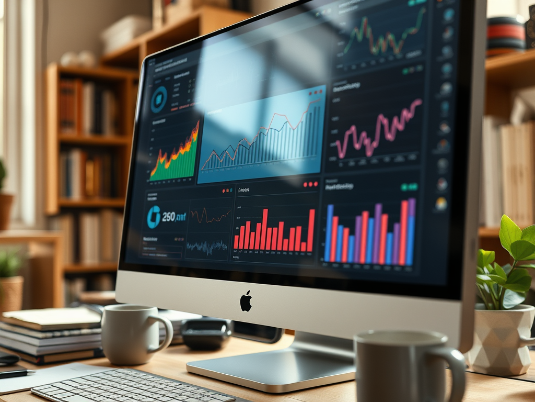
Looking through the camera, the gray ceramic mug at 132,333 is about 122.4 cm away.
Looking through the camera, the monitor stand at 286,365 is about 115.9 cm away.
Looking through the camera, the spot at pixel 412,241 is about 101.0 cm away.
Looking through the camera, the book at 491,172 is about 183.6 cm away.
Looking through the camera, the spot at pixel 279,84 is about 116.5 cm away.
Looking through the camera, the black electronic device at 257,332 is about 136.8 cm away.
